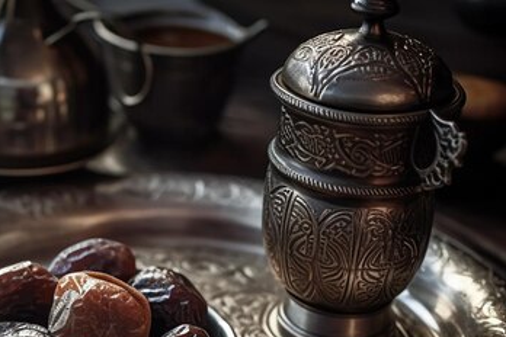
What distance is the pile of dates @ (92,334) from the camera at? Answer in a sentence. That's 27.1 inches.
